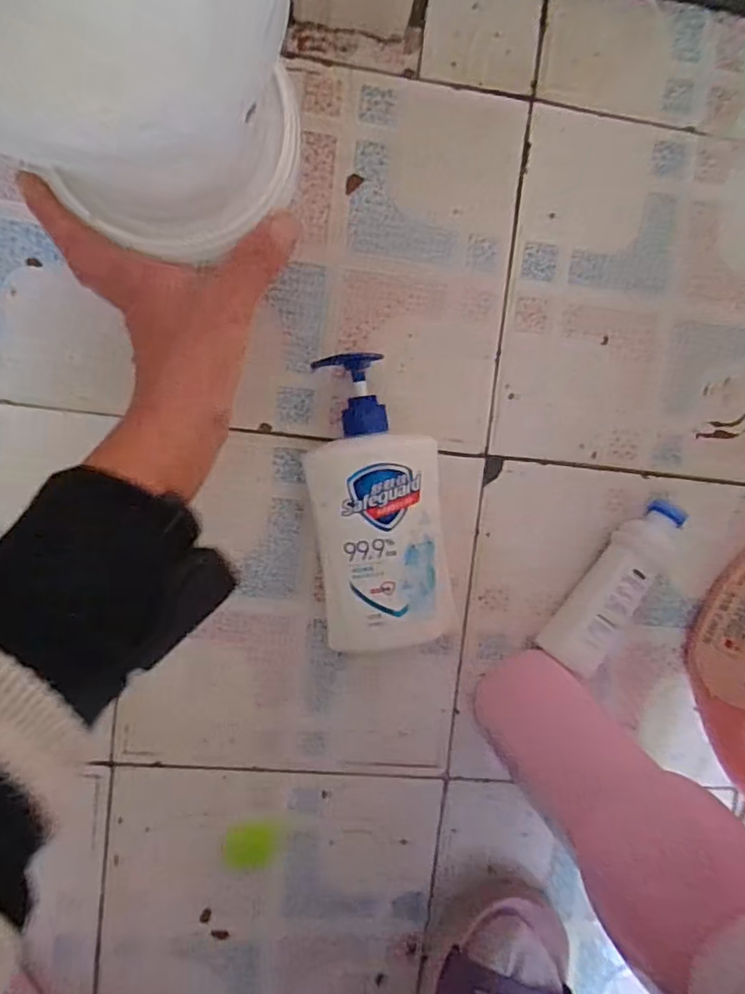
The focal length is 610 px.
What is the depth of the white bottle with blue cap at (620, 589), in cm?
45.3
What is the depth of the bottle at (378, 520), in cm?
41.5
